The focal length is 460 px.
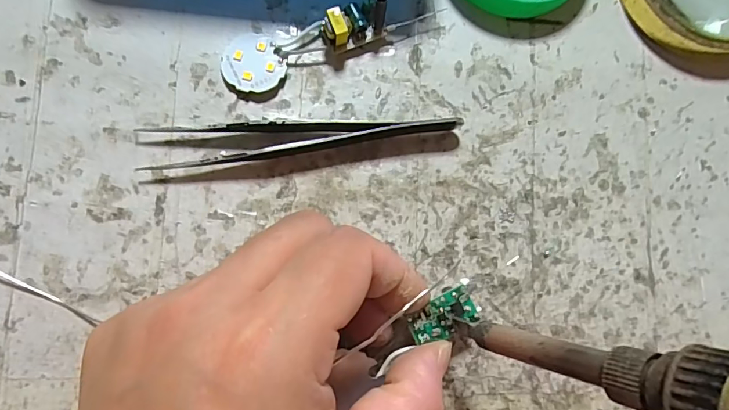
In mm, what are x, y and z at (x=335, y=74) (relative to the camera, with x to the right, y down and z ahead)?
(-11, -50, 177)

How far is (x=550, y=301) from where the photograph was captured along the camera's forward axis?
0.562 ft

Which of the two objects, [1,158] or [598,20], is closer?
[1,158]

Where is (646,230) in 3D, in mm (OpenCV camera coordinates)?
(110, 10, 182)

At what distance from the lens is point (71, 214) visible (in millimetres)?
155

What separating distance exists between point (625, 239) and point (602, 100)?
0.185ft

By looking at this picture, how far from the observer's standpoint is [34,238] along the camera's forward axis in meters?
0.15

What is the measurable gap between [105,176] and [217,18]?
0.07 meters

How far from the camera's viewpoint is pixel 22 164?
157 millimetres

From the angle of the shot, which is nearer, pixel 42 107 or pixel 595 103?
pixel 42 107

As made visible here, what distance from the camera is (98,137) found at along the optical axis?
16.1cm

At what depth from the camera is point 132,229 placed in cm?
15.7

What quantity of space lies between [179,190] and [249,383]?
92 mm

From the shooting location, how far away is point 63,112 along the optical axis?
161mm

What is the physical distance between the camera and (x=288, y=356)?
9.7 cm

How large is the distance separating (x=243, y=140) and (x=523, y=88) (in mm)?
111

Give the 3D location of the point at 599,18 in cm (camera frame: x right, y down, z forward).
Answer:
(9.7, -7.7, 19.6)

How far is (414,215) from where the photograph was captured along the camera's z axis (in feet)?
0.56

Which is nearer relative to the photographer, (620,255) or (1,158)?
(1,158)

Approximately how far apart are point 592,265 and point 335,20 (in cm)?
13.3

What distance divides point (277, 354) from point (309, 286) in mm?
19
